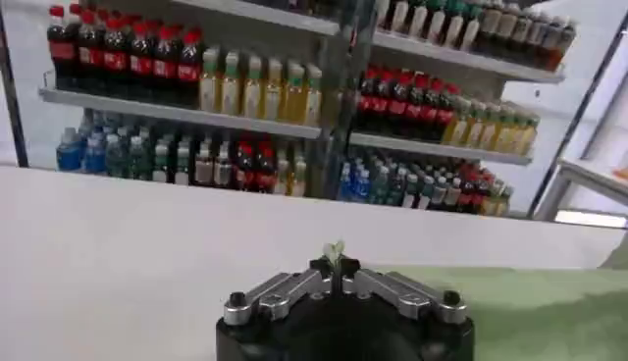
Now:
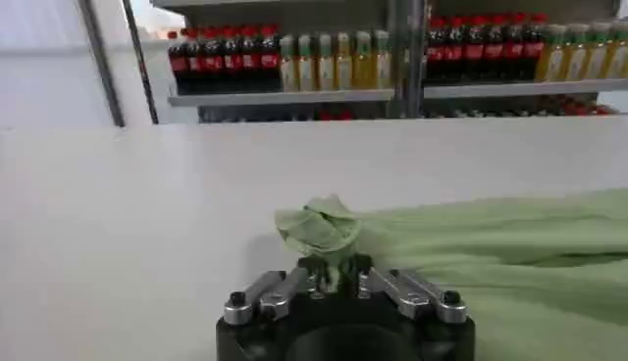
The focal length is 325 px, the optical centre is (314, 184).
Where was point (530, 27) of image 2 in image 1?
[444, 95]
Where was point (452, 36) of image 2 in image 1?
[381, 89]
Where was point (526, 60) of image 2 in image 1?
[438, 123]
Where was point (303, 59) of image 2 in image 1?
[228, 80]
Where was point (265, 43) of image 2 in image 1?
[185, 52]
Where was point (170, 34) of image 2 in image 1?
[53, 9]
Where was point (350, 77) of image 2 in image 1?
[278, 108]
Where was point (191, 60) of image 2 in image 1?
[83, 50]
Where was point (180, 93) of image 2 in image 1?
[59, 87]
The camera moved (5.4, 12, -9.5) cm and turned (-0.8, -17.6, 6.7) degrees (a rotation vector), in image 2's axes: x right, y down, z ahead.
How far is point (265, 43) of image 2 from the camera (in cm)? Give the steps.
In image 1: (185, 52)
Lens distortion: small
Corrected for the turn = (185, 52) rotated by (0.8, 17.6, -6.7) degrees = (277, 66)
Disparity in y = 66 - 43 = 23 px
Pixels from centre = 66 - 184 = -118 px
Depth = (focal length · move down - pixels from centre · move ahead) / disparity = (325 · 12 - (-118) · (-9.5)) / 23 = (3900 - 1121) / 23 = 2779 / 23 = 120.8 cm
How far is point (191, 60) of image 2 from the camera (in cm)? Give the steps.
In image 1: (83, 50)
Lens distortion: small
Corrected for the turn = (83, 50) rotated by (0.8, 17.6, -6.7) degrees = (197, 84)
Disparity in y = 84 - 60 = 24 px
Pixels from centre = 84 - 184 = -100 px
Depth = (focal length · move down - pixels from centre · move ahead) / disparity = (325 · 12 - (-100) · (-9.5)) / 24 = (3900 - 950) / 24 = 2950 / 24 = 122.9 cm
